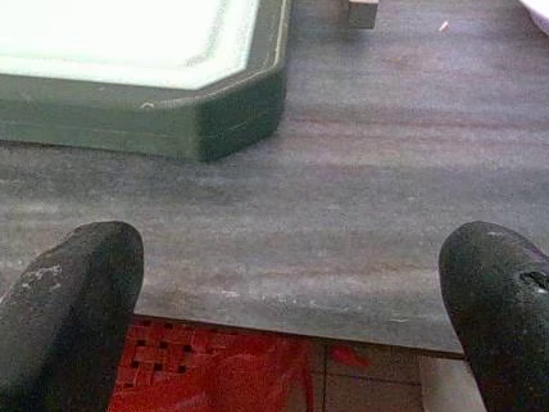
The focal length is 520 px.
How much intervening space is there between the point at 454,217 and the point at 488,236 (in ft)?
0.184

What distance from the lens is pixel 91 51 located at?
159 millimetres

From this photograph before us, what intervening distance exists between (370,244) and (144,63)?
0.084 meters

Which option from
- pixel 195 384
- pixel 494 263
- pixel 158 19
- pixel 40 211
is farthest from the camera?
pixel 195 384

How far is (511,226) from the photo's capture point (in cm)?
14.8

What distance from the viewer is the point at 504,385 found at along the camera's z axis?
0.254 feet

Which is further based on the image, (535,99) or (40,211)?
(535,99)

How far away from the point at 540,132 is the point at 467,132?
2.5 centimetres

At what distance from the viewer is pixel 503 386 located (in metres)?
0.078

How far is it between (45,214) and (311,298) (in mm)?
77

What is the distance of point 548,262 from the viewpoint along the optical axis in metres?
0.082

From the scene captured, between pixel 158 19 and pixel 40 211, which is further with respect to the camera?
pixel 158 19

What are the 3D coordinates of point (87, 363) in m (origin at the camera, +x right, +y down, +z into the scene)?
(-0.026, 0.022, 0.072)

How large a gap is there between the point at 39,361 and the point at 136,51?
4.69 inches

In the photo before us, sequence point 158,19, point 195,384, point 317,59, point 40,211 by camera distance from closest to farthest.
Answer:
point 40,211 → point 158,19 → point 317,59 → point 195,384

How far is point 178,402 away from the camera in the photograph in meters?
0.364

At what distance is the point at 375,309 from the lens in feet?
0.431

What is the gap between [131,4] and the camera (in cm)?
18.0

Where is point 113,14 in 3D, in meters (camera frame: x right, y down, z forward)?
(-0.054, -0.064, 0.175)

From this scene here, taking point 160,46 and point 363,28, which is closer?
point 160,46

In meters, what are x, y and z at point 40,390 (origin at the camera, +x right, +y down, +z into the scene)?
(-0.027, 0.022, 0.060)

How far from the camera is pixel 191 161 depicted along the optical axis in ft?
0.514

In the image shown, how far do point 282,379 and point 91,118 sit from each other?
31.8 cm
